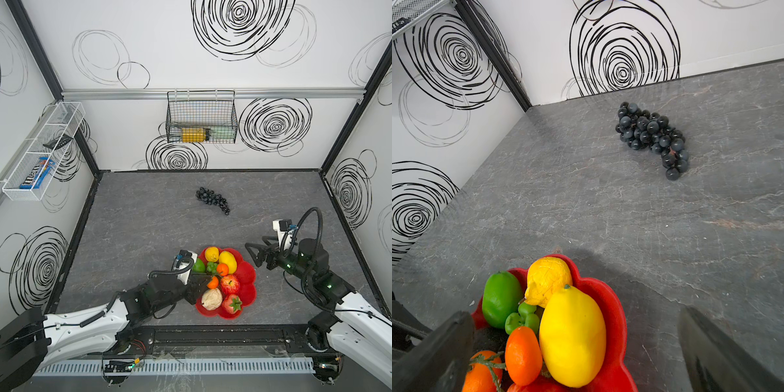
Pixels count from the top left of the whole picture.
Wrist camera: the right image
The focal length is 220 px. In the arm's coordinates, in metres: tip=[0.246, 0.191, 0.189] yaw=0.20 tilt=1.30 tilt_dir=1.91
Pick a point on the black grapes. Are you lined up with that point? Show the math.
Black grapes: pixel (652, 136)
Spot straight below the gripper: (660, 381)
Offset right in the picture ≈ 0.078 m (measured parallel to the ground, though from here the point appears left of the landing spot)
Offset up in the picture ≈ 0.292 m
Picture right, in the arm's axes = (cos(yaw), sin(yaw)) = (cos(0.20), sin(0.20)) = (0.980, 0.199)
Picture up, in the arm's axes = (-sin(yaw), cos(yaw)) = (-0.199, 0.980)
Move = offset right * picture right + offset up * picture up = 0.078 * (0.980, 0.199) + 0.292 * (-0.199, 0.980) = (0.018, 0.302) m
New position = tip + move = (0.246, 0.191) + (0.018, 0.302) = (0.264, 0.493) m
Length of the move = sqrt(0.018^2 + 0.302^2) = 0.303 m
Lined up (within 0.02 m)? 0.303 >= 0.02, so no
